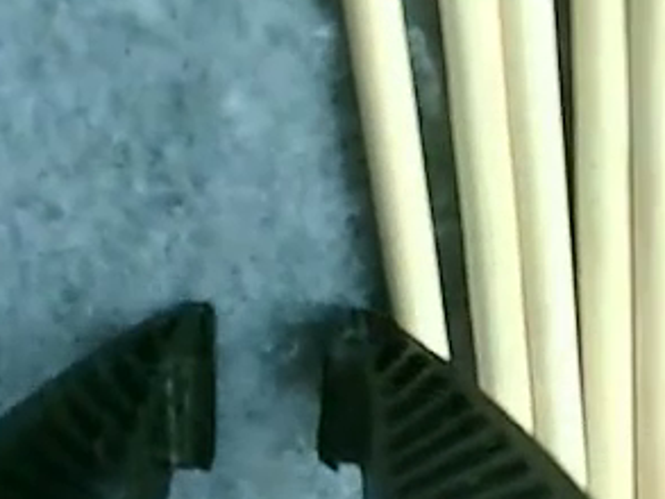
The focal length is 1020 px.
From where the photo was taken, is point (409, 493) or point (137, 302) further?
point (137, 302)

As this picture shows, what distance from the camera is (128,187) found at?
0.12 m

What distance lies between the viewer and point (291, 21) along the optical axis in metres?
0.11

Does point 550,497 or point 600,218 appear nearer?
point 550,497

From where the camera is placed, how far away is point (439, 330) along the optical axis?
5.13 inches

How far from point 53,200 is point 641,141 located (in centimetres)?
7.1

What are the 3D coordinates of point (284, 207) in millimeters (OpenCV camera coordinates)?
(-6, -5, 124)

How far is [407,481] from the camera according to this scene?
0.10 meters

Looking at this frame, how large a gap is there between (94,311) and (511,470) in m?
0.05

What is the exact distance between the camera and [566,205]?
0.13 metres

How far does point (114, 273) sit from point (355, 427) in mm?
34

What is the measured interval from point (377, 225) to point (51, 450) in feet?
0.15

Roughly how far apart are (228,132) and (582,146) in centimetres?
4.4

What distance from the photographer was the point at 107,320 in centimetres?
12.6

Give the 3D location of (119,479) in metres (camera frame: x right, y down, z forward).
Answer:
(-0.020, 0.021, 0.097)

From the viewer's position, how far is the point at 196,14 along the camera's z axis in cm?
11.1

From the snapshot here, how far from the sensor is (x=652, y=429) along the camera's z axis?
0.14 meters

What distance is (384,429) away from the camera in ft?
0.34

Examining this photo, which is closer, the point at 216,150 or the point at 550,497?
the point at 550,497

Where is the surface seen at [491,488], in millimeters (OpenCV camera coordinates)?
(14, 22, 98)
